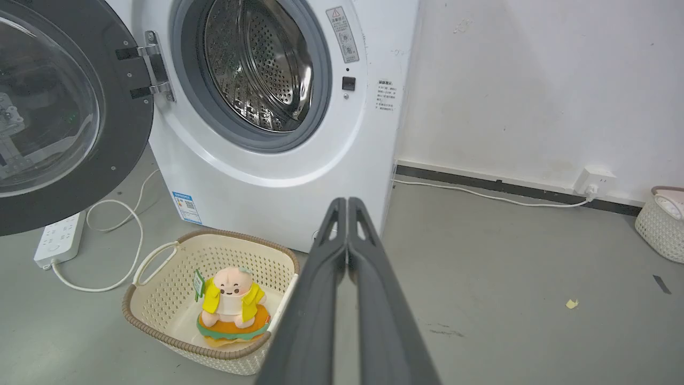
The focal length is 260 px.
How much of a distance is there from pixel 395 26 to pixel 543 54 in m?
0.66

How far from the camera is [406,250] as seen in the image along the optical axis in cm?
77.6

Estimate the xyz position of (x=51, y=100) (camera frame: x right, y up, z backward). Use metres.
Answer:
(-0.464, 0.140, -0.397)

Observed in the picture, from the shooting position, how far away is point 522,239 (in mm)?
819

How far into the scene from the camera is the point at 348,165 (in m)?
0.52

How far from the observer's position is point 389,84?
0.41m

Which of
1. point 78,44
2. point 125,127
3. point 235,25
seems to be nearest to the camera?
point 78,44

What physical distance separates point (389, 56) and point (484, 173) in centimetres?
78.1

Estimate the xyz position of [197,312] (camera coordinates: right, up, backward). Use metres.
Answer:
(-0.327, -0.282, -0.589)

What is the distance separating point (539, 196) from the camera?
97.4cm

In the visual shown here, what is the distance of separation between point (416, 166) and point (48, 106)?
39.89 inches

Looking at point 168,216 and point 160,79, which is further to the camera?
point 168,216

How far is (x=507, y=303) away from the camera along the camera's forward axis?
64.2 centimetres

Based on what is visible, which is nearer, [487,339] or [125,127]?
[125,127]

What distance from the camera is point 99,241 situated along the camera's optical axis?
76.6cm

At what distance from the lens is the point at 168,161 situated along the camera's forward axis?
668 mm

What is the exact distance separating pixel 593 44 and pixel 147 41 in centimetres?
111.6

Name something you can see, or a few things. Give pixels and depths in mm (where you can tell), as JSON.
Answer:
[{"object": "plush toy", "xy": [232, 305], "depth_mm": 500}, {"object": "cream basket", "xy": [161, 256]}, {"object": "white washing machine", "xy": [278, 176], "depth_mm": 606}]
